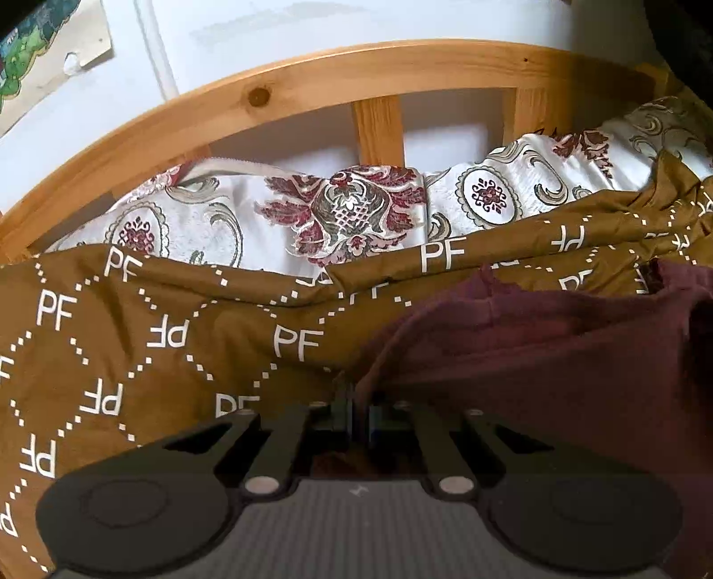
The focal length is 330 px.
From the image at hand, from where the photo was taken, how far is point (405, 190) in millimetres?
301

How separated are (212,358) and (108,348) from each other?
0.272 feet

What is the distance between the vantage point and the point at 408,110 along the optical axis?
0.306 metres

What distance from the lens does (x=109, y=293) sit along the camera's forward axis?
0.195 metres

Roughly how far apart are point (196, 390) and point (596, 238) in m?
0.315

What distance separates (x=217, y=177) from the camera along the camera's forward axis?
26.8 cm

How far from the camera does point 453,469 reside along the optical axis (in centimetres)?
6.4

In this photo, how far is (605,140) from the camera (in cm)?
26.9

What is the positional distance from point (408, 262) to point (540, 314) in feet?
0.316

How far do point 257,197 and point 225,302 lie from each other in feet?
0.351

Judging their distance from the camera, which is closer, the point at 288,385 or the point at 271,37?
the point at 288,385

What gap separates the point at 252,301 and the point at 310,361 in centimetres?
6.4

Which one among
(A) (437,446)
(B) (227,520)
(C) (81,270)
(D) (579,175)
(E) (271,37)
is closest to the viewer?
(B) (227,520)

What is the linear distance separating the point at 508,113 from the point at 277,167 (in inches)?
10.89

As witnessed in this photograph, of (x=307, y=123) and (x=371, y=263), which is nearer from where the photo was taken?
(x=371, y=263)

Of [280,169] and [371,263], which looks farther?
[280,169]

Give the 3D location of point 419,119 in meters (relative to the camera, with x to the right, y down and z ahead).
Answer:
(0.065, -0.210, 0.320)

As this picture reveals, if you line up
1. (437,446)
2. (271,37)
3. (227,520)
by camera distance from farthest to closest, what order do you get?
1. (271,37)
2. (437,446)
3. (227,520)

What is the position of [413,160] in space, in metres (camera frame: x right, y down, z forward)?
(0.062, -0.174, 0.356)

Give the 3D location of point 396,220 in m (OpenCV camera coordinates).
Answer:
(0.033, -0.081, 0.293)

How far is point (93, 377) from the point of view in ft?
0.563

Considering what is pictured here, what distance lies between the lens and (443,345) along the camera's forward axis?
0.550 ft

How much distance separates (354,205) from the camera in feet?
0.976
